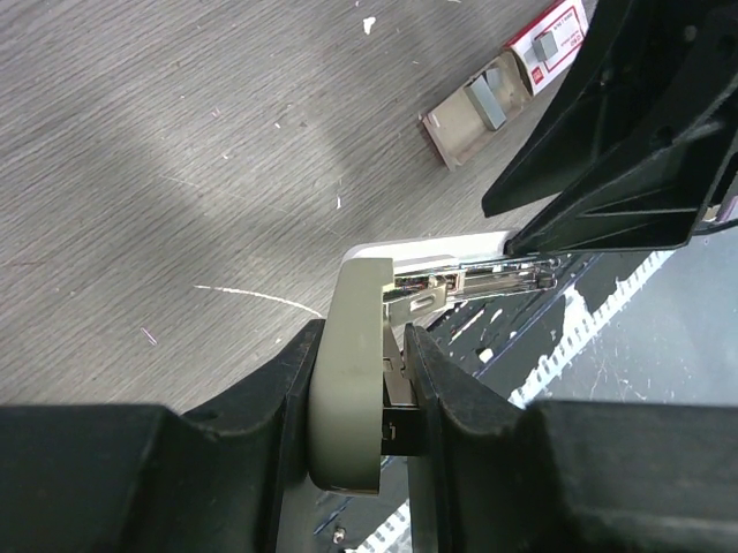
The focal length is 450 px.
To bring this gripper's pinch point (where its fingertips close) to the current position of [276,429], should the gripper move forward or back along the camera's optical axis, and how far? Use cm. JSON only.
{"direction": "back", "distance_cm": 8.5}

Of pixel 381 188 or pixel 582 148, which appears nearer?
pixel 582 148

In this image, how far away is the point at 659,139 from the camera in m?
0.17

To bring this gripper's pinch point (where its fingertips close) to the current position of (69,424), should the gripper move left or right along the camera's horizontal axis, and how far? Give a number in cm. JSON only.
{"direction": "left", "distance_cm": 2.0}

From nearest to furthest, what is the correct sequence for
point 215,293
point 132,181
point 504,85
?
point 132,181 < point 215,293 < point 504,85

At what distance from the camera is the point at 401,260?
0.19 m

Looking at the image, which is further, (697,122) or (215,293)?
(215,293)

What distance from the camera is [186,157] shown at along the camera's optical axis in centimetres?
23.8

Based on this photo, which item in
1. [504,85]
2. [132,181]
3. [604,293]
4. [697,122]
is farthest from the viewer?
[604,293]

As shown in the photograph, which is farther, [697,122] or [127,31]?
[127,31]

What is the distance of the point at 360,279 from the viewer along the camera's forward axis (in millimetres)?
150

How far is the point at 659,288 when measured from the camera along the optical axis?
0.45 m

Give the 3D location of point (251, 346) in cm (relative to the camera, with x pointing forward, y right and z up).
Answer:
(27.5, -7.1, -4.1)

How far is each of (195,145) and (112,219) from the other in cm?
5.7

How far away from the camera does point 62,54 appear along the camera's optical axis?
0.21m

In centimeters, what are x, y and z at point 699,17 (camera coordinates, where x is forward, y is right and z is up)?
(16.4, 12.1, 9.5)

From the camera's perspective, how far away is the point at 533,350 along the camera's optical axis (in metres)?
0.38

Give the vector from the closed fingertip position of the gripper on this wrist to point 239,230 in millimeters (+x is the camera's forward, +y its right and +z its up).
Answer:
(109, -72, 44)

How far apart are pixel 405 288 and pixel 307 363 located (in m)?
0.08

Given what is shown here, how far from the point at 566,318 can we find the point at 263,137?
11.59 inches

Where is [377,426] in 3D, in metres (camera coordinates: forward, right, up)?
(0.092, 0.002, -0.030)

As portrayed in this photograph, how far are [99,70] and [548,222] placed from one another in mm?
223

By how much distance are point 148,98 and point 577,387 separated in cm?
41.1

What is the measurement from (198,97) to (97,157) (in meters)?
0.06

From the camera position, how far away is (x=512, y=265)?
0.20 meters

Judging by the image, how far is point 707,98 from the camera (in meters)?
0.16

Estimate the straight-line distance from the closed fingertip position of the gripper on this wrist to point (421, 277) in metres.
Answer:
0.04
